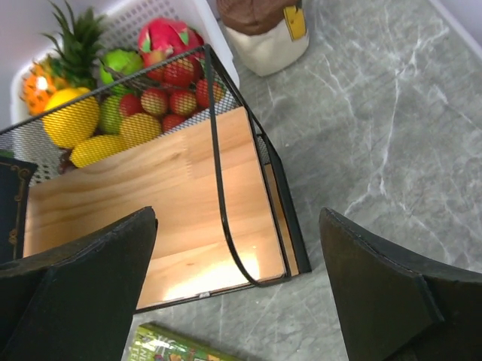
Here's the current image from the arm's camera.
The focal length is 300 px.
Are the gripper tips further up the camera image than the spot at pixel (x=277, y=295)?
yes
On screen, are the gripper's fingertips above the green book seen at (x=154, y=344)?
yes
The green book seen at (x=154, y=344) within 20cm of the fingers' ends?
no
